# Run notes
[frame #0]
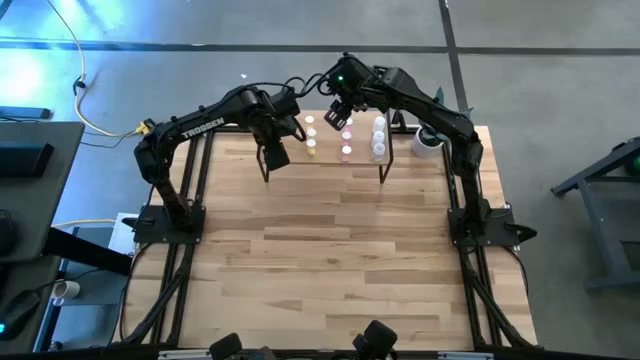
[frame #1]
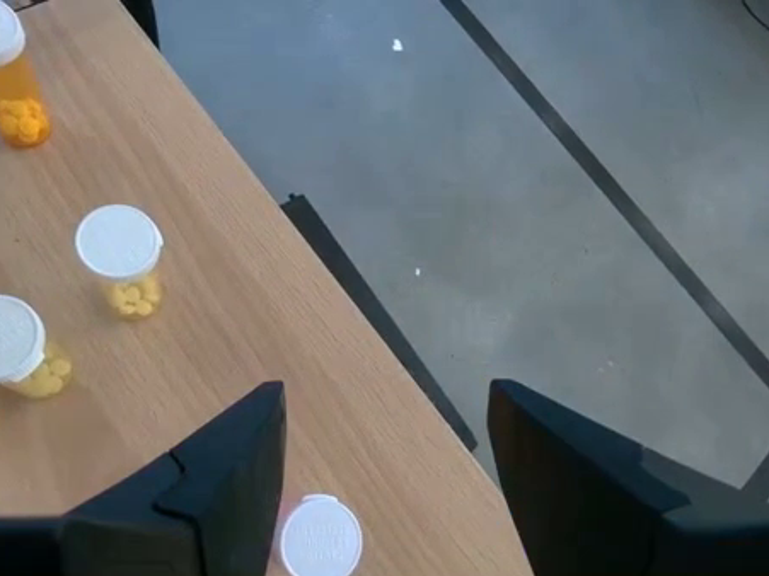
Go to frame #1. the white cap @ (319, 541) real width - 3 cm
